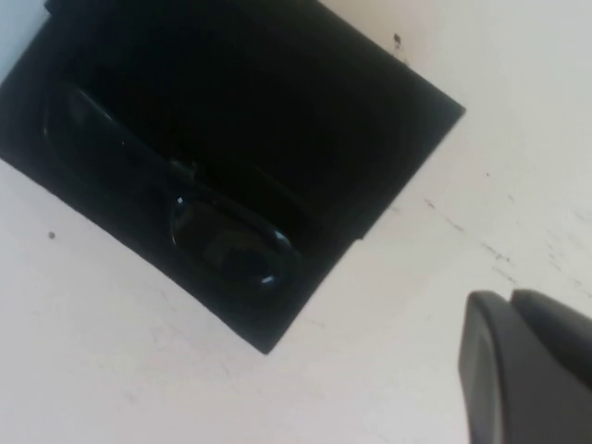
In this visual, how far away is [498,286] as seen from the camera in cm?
27.3

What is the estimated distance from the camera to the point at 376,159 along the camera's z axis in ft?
0.885

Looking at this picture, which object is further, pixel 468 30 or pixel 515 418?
pixel 468 30

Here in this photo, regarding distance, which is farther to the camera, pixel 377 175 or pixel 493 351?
pixel 377 175

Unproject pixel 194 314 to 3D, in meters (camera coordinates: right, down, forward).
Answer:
(-0.050, 0.040, 0.282)

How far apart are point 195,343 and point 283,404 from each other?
0.175 feet

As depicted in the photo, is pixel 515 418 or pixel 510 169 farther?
pixel 510 169

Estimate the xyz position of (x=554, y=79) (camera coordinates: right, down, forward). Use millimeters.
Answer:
(125, -74, 272)

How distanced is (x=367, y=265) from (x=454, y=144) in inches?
2.86

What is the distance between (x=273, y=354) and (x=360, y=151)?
4.30 inches

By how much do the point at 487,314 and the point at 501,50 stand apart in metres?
0.209

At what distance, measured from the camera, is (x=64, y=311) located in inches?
11.28

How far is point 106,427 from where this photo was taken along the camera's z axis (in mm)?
284

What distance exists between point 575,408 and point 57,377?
26.8 cm

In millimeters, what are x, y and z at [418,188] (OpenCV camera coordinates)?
(61, -23, 277)

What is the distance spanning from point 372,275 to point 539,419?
20.8cm

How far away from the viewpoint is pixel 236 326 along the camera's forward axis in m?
0.276

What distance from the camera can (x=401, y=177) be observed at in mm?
270

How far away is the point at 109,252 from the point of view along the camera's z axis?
0.285 m

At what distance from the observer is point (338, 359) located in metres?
0.281

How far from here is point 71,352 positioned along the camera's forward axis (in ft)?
0.937
